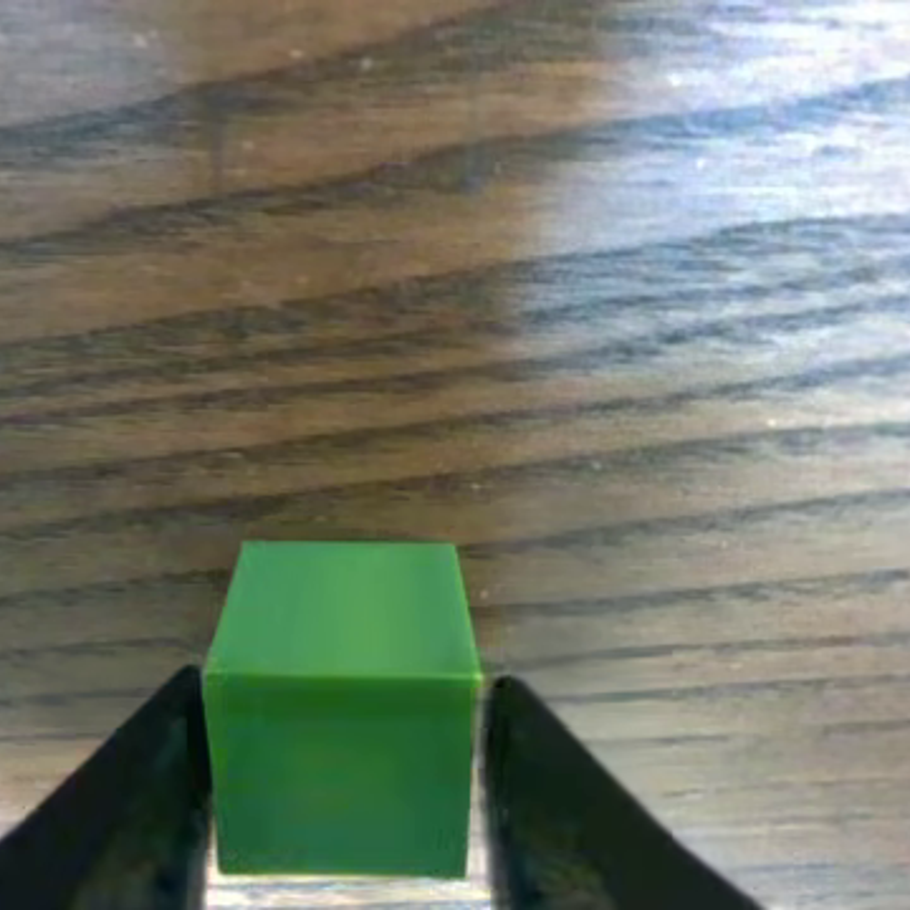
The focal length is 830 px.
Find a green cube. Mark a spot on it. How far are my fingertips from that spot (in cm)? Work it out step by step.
Where the fingertips would meet: pixel (347, 718), depth ≈ 9.9 cm
Green cube: pixel (339, 683), depth ≈ 7.7 cm
Forward = object depth - fingertip depth = 7.7 - 9.9 = -2.2 cm
Right of the fingertips ≈ -0.1 cm
Down from the fingertips ≈ -1.0 cm
Distance = sqrt(forward^2 + right^2 + down^2) = sqrt((-2.2)^2 + (-0.1)^2 + (-1.0)^2) = 2.4 cm
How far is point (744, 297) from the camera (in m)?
0.089
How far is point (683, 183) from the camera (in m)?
0.085
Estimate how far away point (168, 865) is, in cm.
7.5
